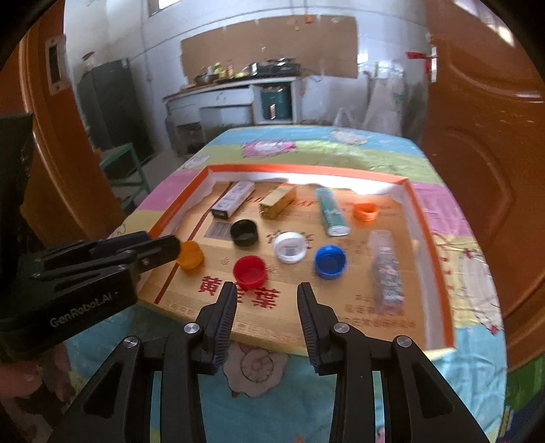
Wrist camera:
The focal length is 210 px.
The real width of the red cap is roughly 3.2 cm.
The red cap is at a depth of 19.2 cm.
